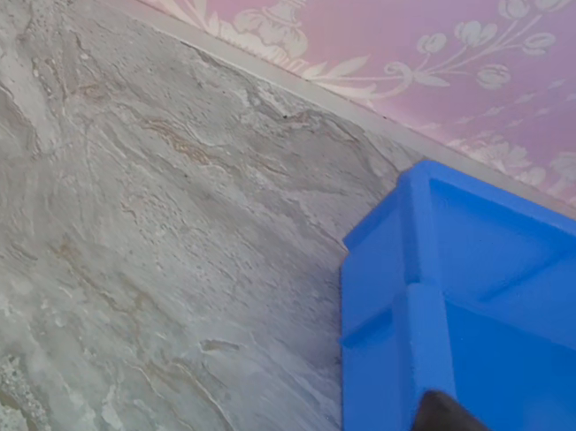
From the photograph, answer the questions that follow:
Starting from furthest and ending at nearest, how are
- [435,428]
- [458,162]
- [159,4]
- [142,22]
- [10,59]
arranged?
[458,162], [159,4], [142,22], [10,59], [435,428]

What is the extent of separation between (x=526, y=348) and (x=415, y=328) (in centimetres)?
19.1

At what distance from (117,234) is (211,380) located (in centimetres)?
9.2

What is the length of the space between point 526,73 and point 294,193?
206mm

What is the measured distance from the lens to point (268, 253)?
1.344 ft

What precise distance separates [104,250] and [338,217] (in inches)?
6.90

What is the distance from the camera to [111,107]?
398mm

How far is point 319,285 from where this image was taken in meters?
0.418

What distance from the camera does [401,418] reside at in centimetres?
29.6

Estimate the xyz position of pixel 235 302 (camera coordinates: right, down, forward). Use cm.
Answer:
(-3.4, 4.7, 38.1)

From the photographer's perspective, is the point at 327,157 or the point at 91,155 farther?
the point at 327,157

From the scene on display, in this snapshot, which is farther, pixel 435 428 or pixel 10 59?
pixel 10 59

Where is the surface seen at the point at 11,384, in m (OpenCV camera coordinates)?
(-0.137, 0.080, 0.293)

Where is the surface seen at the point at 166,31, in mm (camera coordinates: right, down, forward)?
(-95, -138, 461)

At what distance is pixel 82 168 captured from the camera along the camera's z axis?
36.5 cm

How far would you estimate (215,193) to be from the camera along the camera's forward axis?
410mm

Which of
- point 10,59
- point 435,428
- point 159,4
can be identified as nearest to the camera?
point 435,428

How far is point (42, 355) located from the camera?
306 millimetres

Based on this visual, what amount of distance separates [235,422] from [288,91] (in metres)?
0.248

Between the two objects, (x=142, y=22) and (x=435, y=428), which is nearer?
(x=435, y=428)

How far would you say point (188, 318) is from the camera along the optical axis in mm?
359

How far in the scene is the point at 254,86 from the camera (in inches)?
18.77

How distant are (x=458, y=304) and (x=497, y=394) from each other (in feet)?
0.169
